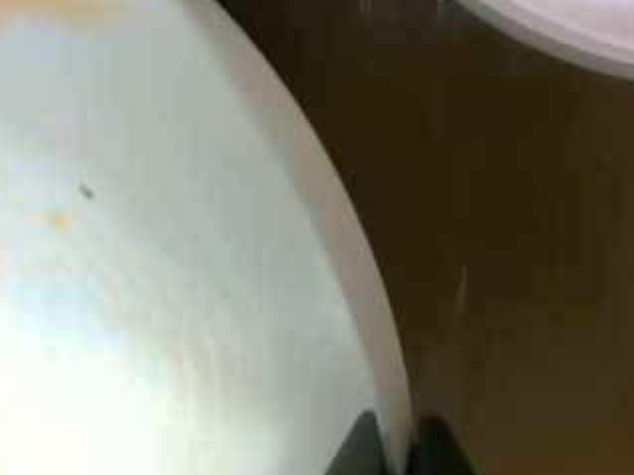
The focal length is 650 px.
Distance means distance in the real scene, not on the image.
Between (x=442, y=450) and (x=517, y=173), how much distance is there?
0.082 metres

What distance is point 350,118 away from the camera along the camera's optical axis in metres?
0.152

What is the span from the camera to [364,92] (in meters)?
0.149

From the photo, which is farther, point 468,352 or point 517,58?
point 468,352

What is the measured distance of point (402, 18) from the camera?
14.2cm

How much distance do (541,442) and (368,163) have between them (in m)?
0.082

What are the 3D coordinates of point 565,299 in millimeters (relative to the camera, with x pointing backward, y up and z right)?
(-147, -15, 59)

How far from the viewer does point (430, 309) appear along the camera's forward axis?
0.517 feet

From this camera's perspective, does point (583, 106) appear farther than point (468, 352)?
No

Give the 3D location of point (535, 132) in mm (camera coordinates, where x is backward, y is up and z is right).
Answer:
(-140, 24, 49)

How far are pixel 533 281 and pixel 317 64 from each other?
0.072 metres

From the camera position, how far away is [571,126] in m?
0.137

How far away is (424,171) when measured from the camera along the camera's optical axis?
15.0cm

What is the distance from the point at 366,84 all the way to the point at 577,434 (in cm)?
9.9

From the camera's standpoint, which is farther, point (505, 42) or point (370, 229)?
point (370, 229)

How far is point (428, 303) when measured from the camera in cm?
15.7

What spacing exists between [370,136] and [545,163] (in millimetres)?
41

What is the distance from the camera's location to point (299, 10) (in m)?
0.149

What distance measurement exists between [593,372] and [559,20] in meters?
0.082

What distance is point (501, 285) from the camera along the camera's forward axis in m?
0.150

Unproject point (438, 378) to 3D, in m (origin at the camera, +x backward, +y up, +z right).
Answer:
(-0.162, -0.035, 0.031)
